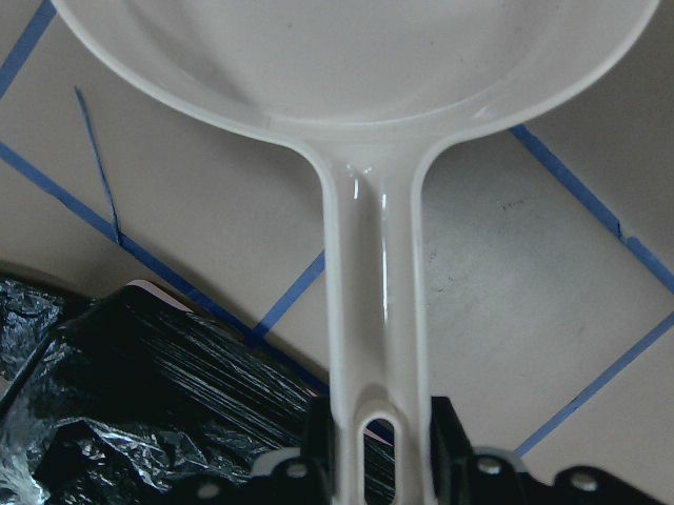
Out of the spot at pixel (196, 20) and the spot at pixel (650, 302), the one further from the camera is the spot at pixel (650, 302).
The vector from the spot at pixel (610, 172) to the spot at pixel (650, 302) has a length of 11 cm.
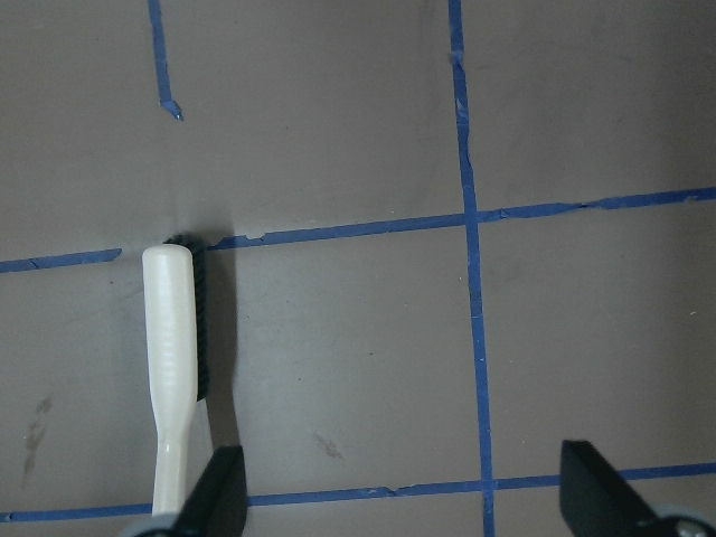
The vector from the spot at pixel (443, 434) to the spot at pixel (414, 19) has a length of 35 cm.
